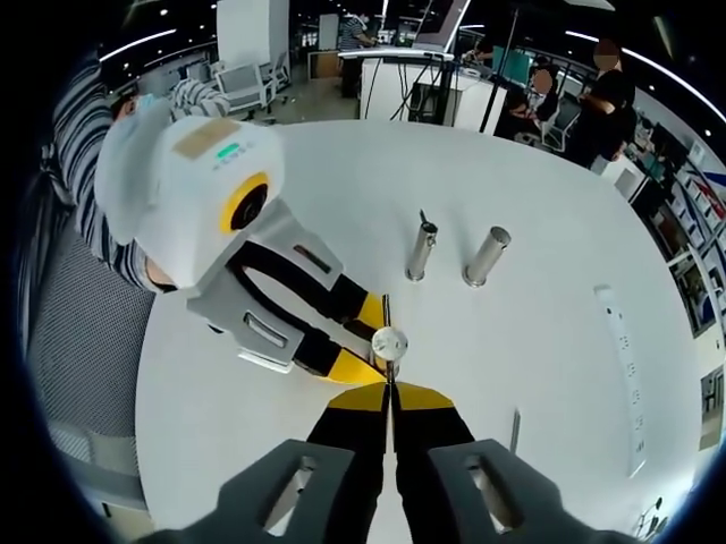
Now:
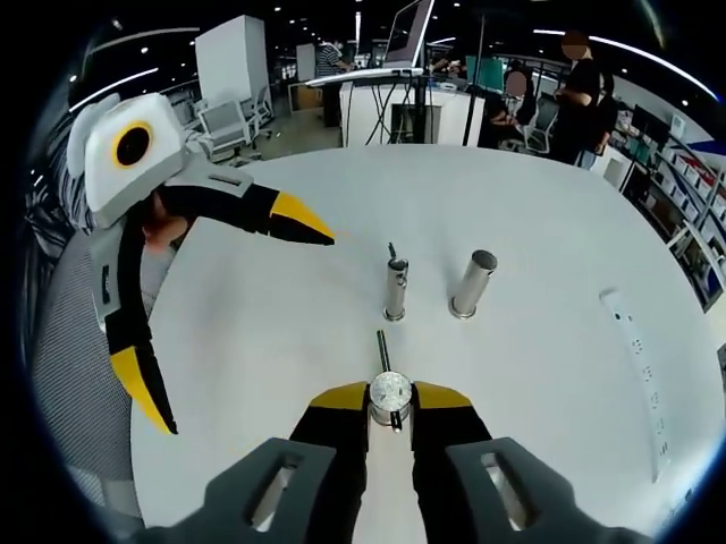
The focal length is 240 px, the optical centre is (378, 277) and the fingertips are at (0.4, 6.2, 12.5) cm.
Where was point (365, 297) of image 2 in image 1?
[388, 256]
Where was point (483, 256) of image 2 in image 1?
[500, 232]
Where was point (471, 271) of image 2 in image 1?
[487, 244]
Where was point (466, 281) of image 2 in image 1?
[481, 253]
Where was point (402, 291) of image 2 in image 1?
[427, 253]
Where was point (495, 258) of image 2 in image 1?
[509, 236]
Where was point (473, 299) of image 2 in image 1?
[485, 270]
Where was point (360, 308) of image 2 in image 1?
[383, 266]
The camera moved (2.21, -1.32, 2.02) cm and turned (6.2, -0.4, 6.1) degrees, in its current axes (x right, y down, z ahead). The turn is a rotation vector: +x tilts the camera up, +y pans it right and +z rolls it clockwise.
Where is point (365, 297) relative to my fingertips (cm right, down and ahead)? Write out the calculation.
Same point in image 1: (388, 256)
Lens distortion: small
With the camera's turn undone = (388, 256) rotated by (-6.2, 0.4, -6.1) degrees = (389, 281)
Shift in x = 389 - 365 = 24 px
Pixels from centre = 389 - 378 = 11 px
Depth = (focal length × move right - pixels from centre × move ahead) / shift = (240 × 2.21 - 11 × 2.02) / 24 = (530.4 - 22.22) / 24 = 508.18 / 24 = 21.2 cm
Right of the camera = (x - centre x) × depth / focal length = (365 - 378) × 21.2 / 240 = -1.1 cm
Down from the camera = (y - centre y) × depth / focal length = (297 - 277) × 21.2 / 240 = 1.8 cm
Offset = (right, down, depth) - fingertips = (-1.1, 1.8, 21.2) - (0.4, 6.2, 12.5) = (-1.5, -4.4, 8.7) cm
Would closing now pinch that exact spot? no
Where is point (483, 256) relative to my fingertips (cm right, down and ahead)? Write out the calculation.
Same point in image 1: (500, 232)
Lens distortion: too large to triangulate
Depth ≈ 15.9 cm
Right of the camera ≈ 7.5 cm
Down from the camera ≈ -1.5 cm
Offset = (right, down, depth) - fingertips = (7.5, -1.5, 15.9) - (0.4, 6.2, 12.5) = (7.1, -7.7, 3.4) cm
Would closing now pinch that exact spot? no
